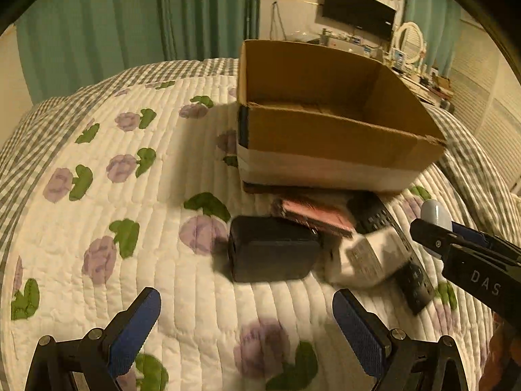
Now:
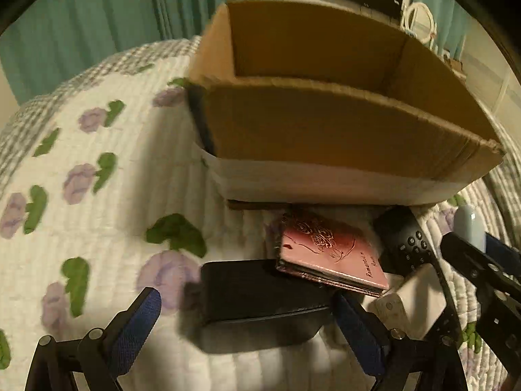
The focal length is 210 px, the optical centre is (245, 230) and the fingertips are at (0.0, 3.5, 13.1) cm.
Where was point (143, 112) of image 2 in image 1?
[173, 120]
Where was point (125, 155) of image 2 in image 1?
[161, 150]
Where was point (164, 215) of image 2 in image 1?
[197, 193]
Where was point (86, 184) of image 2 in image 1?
[128, 169]
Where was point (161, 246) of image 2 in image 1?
[197, 212]
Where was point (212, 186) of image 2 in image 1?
[232, 176]
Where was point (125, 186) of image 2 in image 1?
[164, 172]
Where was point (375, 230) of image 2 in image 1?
[350, 210]
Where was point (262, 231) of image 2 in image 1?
[268, 207]
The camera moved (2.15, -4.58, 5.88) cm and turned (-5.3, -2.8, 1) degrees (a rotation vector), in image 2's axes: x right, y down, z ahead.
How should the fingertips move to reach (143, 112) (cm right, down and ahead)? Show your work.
In image 1: (173, 120)
Lens distortion: too large to triangulate
Estimated depth: about 19.2 cm
Right of the camera: about -11.7 cm
Down from the camera: about -13.4 cm
From the fingertips = (right, down, depth) - fingertips = (-11.7, -13.4, 19.2) - (0.0, 3.5, 13.1) = (-11.7, -16.9, 6.1) cm
If I closed now, would that point be between the fingertips? no
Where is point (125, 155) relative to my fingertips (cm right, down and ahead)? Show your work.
In image 1: (161, 150)
Lens distortion: too large to triangulate
Estimated depth: about 16.8 cm
Right of the camera: about -11.5 cm
Down from the camera: about -7.2 cm
From the fingertips = (right, down, depth) - fingertips = (-11.5, -7.2, 16.8) - (0.0, 3.5, 13.1) = (-11.5, -10.7, 3.7) cm
If I closed now, would that point be between the fingertips? no
